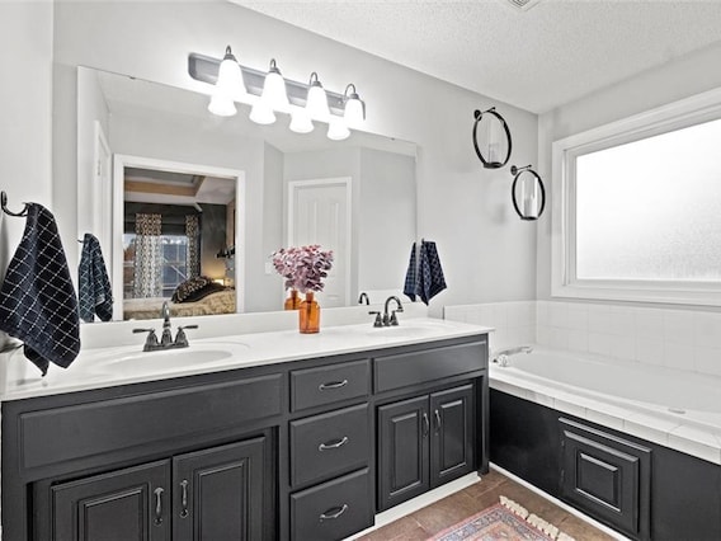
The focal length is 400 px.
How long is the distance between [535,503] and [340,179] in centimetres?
206

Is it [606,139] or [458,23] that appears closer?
[458,23]

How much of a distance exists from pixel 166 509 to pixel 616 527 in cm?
193

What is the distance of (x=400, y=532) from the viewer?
187 centimetres

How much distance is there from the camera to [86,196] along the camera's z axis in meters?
1.75

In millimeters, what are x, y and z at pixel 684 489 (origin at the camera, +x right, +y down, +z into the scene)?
(1311, 884, 1559)

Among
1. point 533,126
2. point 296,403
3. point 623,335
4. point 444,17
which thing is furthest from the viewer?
point 533,126

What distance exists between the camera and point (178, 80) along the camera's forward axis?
6.25ft

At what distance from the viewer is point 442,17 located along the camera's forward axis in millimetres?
2080

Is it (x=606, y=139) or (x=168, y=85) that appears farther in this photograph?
(x=606, y=139)

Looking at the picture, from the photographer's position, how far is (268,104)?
2.06 metres

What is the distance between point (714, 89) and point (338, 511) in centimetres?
306

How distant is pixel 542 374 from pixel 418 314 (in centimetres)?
113

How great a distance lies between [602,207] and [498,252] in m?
0.83

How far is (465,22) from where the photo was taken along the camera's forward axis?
6.93 ft

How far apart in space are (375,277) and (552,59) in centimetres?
176

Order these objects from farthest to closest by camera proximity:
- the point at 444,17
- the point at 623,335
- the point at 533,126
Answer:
the point at 533,126 → the point at 623,335 → the point at 444,17

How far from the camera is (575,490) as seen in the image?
6.39 feet

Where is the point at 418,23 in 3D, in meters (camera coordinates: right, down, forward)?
(0.31, -1.33, 2.14)

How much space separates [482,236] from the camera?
2.97 metres

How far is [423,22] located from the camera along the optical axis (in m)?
2.13

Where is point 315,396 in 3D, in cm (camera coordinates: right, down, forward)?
(-19, 53, 168)

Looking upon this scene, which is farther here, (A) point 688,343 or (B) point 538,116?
(B) point 538,116
